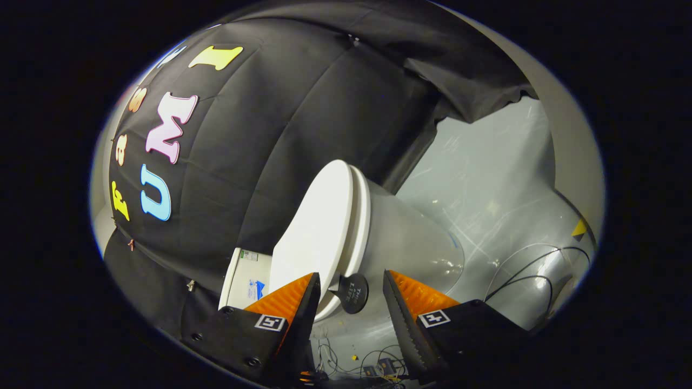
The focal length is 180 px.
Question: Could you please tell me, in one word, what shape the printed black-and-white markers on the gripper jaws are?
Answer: Square.

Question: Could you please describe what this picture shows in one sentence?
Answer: A fisheye view shows two orange and black gripper jaws in front of a white toilet, with a black cloth bearing colourful letters behind it.

Question: Which is at less depth: the grey scuffed floor located at x=486, y=178 or the surface at x=396, y=106?
Answer: The grey scuffed floor located at x=486, y=178

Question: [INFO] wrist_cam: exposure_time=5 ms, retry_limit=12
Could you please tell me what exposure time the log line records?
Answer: It is 5 ms.

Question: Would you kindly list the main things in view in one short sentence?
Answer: There is a white toilet, a black cloth with colourful letters, a grey floor and some dark cables.

Question: From this vantage point, how far off is the surface at x=214, y=153?
Answer: 21.3 in

Question: When you look at this photo, can you tell me which of the two, the white tank located at x=243, y=278 or the black cloth wall located at x=260, y=134, is positioned farther away from the camera that took it?
Answer: The black cloth wall

Question: Say how far the grey scuffed floor located at x=486, y=178 is from the white tank located at x=243, y=278.
Answer: 35.5 in

